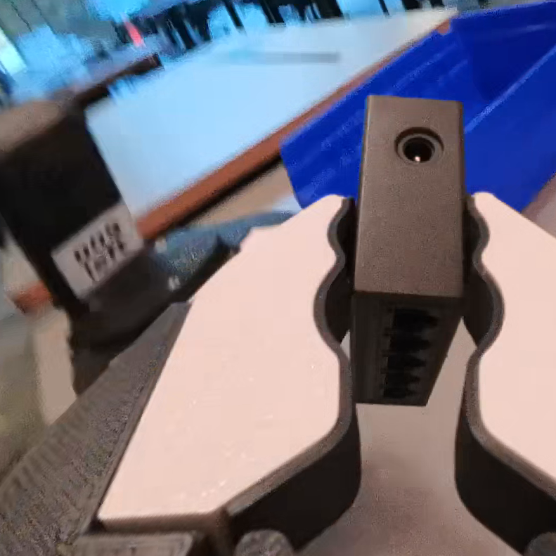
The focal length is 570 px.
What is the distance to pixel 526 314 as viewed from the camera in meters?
0.09

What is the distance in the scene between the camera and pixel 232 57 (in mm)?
1477

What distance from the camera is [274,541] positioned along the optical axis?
0.209 feet

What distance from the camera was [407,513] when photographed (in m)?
0.29

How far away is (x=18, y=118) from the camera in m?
0.24

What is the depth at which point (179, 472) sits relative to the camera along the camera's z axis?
0.243 feet
